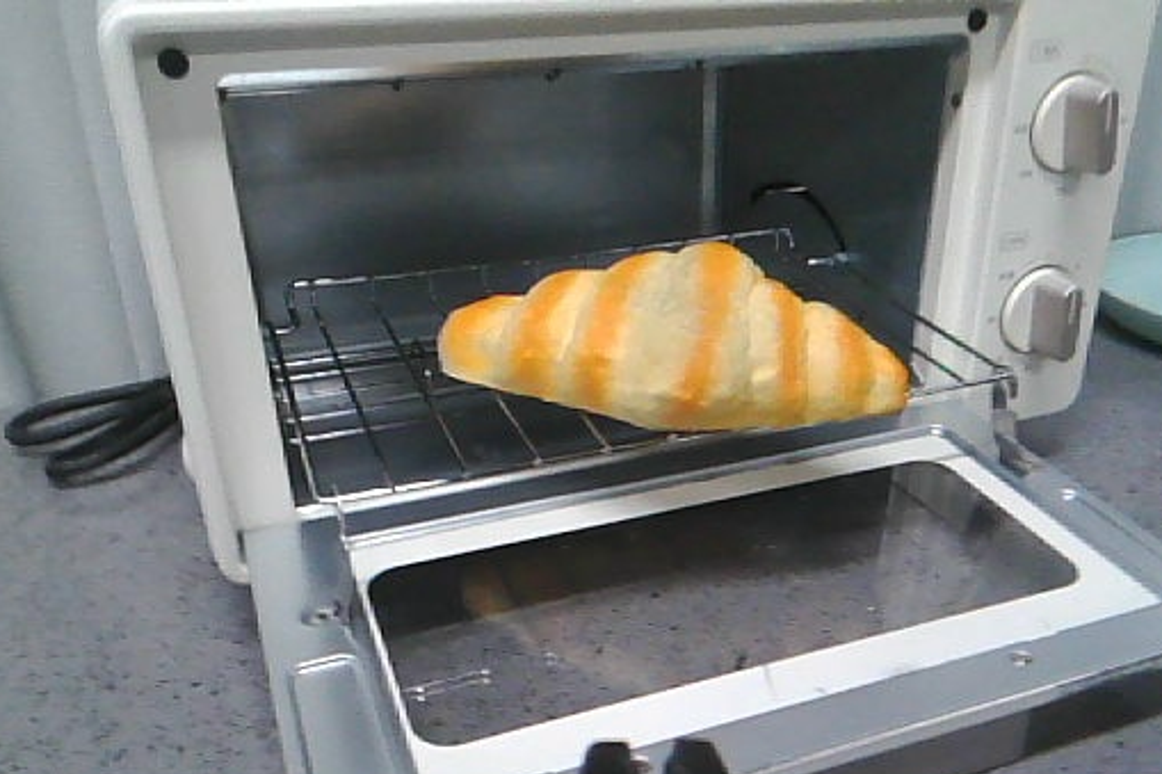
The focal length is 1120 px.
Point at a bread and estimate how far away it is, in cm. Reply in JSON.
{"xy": [665, 341], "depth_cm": 34.8}
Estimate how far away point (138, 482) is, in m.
0.511
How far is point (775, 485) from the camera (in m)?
0.424
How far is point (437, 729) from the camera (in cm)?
35.8
